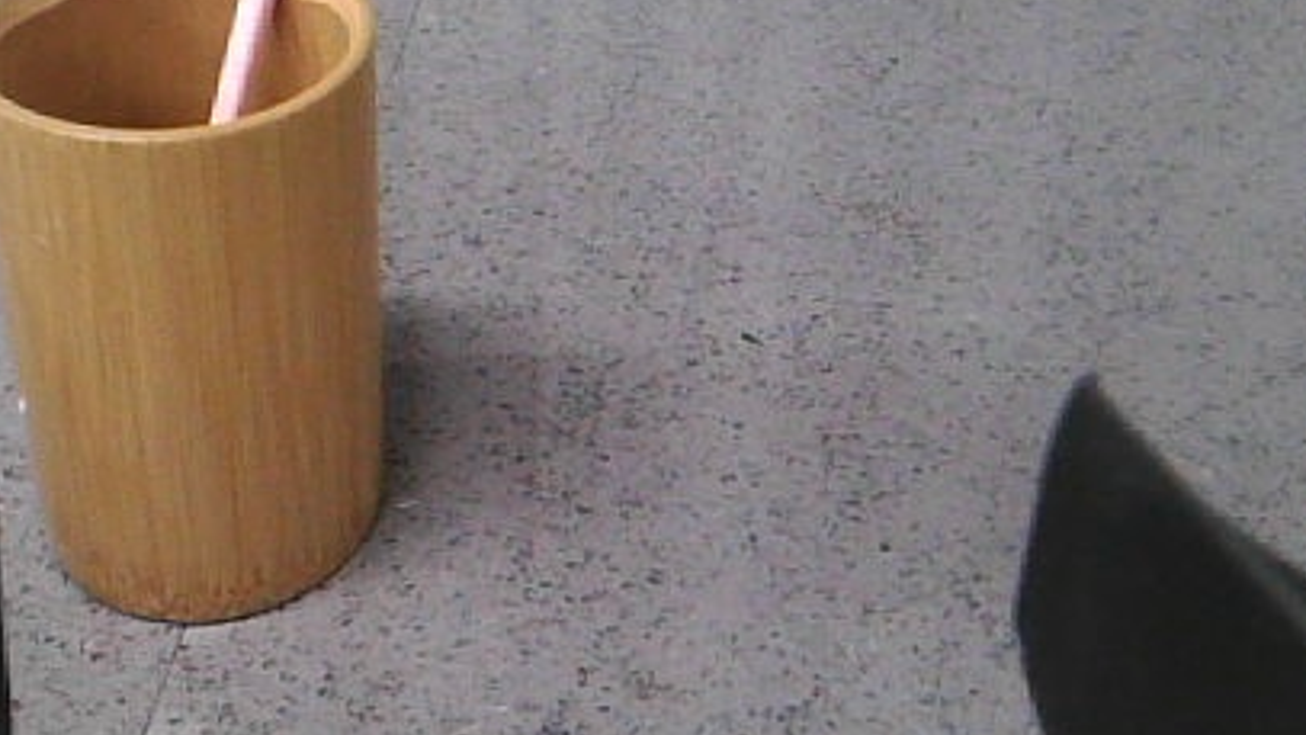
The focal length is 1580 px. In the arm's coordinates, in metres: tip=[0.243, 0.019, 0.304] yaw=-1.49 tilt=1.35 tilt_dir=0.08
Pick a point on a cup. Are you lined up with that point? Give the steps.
Cup: at (184, 261)
Spot straight below the gripper: below the image
Error right in the image ~ -0.060 m
Error up in the image ~ 0.156 m
Image right, in the arm's axes = (cos(yaw), sin(yaw)) = (cos(-1.49), sin(-1.49)) = (0.081, -0.997)
Image up, in the arm's axes = (-sin(yaw), cos(yaw)) = (0.997, 0.081)
Move = error right * image right + error up * image up = -0.060 * (0.081, -0.997) + 0.156 * (0.997, 0.081) = (0.151, 0.072) m
Goal = tip + move = (0.243, 0.019) + (0.151, 0.072) = (0.394, 0.091) m
Distance to move = sqrt(0.151**2 + 0.072**2) = 0.167 m
Lined up (within 0.02 m)? 0.167 >= 0.02, so no
